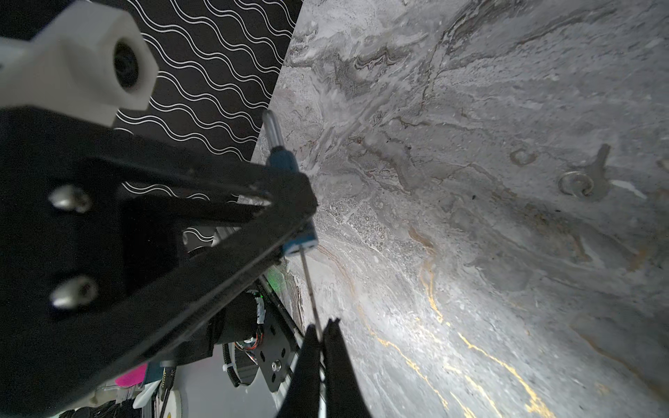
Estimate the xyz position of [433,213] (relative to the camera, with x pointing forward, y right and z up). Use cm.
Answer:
(20.2, 9.6, -0.8)

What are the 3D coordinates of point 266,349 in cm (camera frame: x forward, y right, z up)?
(32.3, -7.9, -19.0)

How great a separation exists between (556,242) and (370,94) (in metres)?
0.224

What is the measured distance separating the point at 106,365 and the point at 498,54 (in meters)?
0.275

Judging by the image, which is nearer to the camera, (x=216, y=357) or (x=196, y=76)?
(x=216, y=357)

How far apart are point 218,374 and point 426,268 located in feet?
1.394

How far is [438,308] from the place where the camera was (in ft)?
0.607

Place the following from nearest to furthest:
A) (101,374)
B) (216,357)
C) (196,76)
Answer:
(101,374) → (216,357) → (196,76)

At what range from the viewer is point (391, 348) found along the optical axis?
8.13 inches

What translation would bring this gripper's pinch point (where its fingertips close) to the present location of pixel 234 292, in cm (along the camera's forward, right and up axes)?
(-0.2, -3.4, 1.7)

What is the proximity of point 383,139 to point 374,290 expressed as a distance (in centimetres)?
15.1

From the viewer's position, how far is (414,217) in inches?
8.46

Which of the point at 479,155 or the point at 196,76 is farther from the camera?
the point at 196,76

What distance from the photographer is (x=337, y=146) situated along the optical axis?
31.5cm

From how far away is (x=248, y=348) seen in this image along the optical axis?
1.132 feet

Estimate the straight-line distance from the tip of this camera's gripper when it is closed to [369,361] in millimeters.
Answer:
159

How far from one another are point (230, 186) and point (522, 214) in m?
0.185

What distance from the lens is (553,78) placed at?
0.524ft

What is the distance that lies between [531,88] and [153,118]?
1.859 ft

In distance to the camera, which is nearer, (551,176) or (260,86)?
(551,176)

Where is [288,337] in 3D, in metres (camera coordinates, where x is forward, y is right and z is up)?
(0.298, -0.044, -0.160)

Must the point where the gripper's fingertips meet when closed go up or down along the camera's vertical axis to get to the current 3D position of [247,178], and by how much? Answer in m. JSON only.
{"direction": "up", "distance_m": 0.058}

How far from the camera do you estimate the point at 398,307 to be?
209mm

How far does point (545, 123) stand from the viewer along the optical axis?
0.159m

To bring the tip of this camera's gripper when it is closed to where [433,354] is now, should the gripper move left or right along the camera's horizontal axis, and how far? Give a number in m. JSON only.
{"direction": "right", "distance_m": 0.087}

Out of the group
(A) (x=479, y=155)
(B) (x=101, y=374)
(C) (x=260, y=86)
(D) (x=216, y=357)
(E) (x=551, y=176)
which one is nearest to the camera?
(B) (x=101, y=374)

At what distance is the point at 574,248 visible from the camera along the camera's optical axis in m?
0.138
